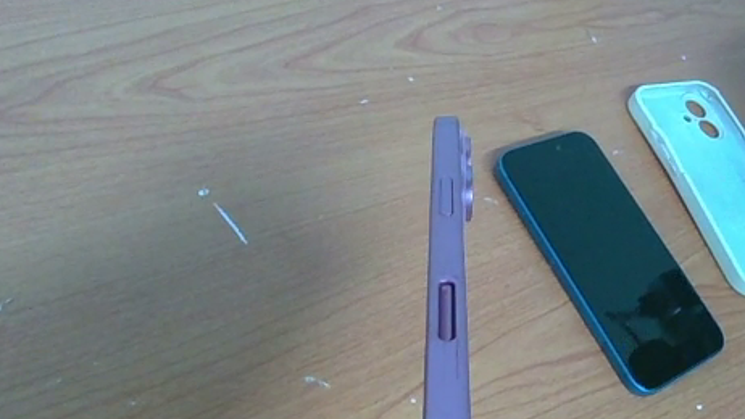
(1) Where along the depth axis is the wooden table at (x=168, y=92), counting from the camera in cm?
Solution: 29.6 centimetres
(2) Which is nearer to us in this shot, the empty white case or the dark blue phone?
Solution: the dark blue phone
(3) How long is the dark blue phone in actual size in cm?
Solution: 14.7 centimetres
